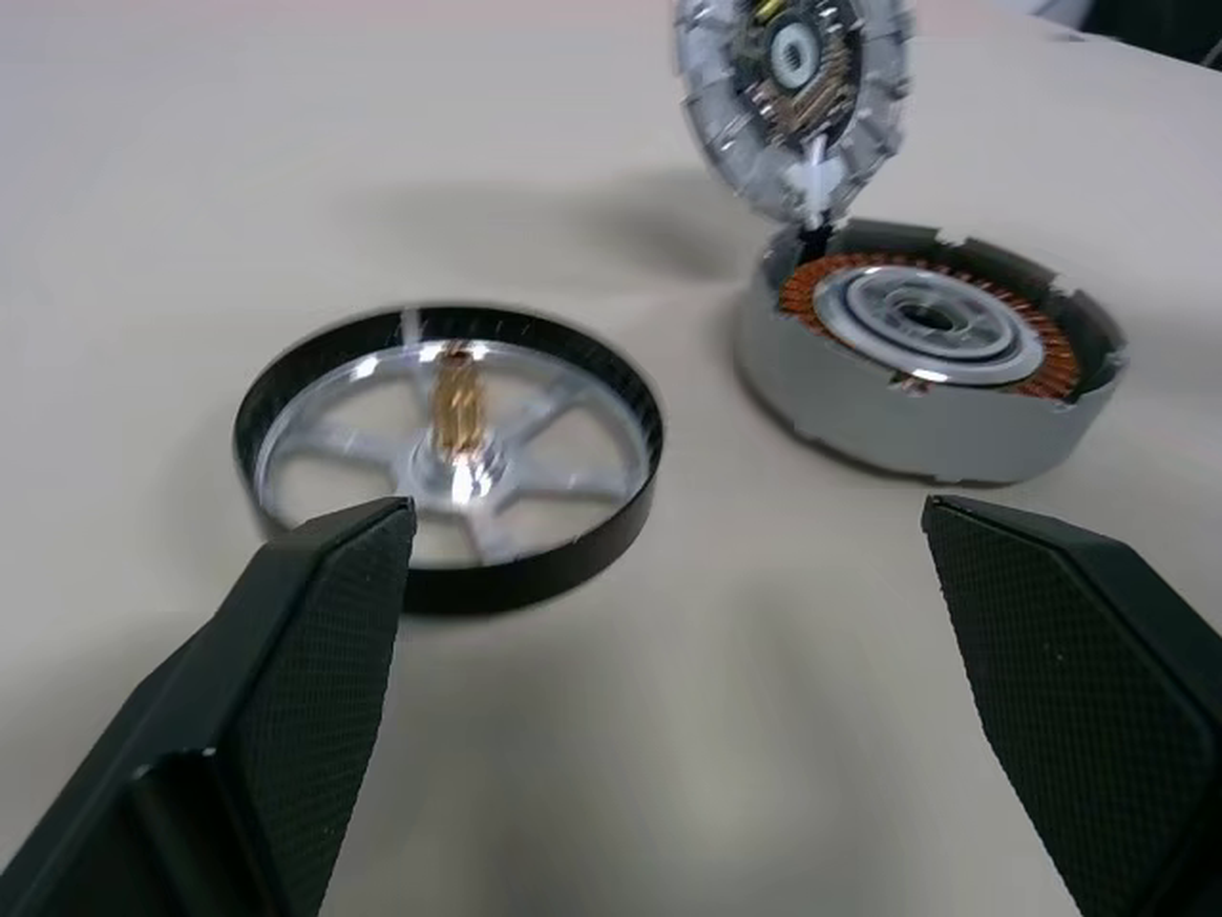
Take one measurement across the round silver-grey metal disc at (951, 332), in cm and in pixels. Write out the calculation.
True size ≈ 5.8 cm
Endpoints: (818, 288), (1041, 363)
Size in the image = √((1041 - 818)² + (363 - 288)²) = 235 px
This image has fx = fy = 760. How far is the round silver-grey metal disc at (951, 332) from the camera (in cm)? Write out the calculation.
Distance = focal length · true size / size in the image = 760 · 5.8 / 235 = 18.8 cm
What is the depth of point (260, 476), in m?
0.153
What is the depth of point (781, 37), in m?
0.209
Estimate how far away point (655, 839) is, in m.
0.113
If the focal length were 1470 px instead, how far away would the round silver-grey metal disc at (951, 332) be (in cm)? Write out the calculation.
Distance = focal length · true size / size in the image = 1470 · 5.8 / 235 = 36.3 cm
